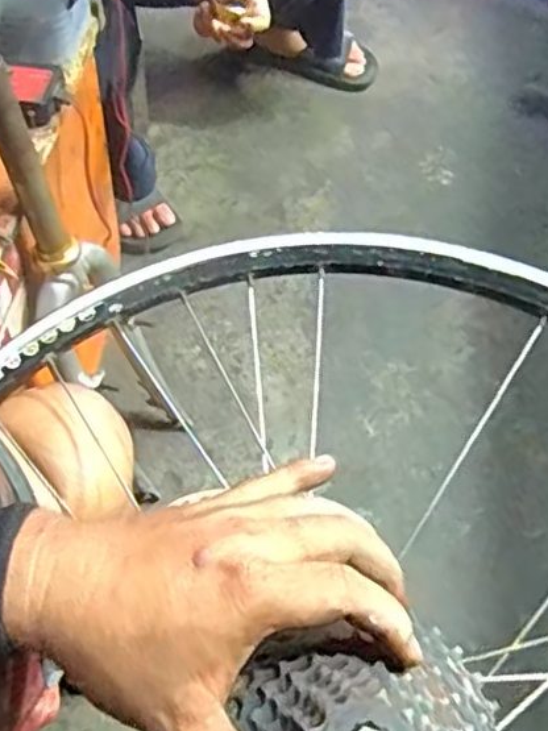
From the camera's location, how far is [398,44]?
1494 mm

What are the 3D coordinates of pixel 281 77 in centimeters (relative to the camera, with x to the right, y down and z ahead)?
(1.4, -53.5, 140.6)

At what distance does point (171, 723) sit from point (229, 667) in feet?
0.10

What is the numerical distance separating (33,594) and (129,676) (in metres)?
0.05

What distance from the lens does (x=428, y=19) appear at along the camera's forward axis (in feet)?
5.07

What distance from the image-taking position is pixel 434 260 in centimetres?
49.9

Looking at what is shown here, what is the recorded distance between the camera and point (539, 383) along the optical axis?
1.13m

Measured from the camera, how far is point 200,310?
116.0 centimetres

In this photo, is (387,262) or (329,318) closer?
(387,262)

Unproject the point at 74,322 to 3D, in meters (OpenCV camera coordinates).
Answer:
(-0.124, -0.028, 0.478)

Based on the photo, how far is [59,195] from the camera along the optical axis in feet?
2.48

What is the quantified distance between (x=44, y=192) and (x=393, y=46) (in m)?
1.07

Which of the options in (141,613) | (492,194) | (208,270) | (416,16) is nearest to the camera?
(141,613)

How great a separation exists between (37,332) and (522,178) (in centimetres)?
109.1

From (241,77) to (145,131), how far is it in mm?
223

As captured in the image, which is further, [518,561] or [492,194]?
[492,194]

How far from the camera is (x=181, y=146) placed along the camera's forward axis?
4.336 ft

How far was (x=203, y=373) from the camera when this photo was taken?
1.13 meters

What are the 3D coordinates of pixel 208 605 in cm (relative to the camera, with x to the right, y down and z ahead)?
(-2.8, 9.6, 33.5)

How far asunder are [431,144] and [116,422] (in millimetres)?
980

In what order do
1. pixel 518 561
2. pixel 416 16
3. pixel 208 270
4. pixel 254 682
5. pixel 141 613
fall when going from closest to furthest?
1. pixel 141 613
2. pixel 254 682
3. pixel 208 270
4. pixel 518 561
5. pixel 416 16

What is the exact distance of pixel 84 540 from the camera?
0.36 metres
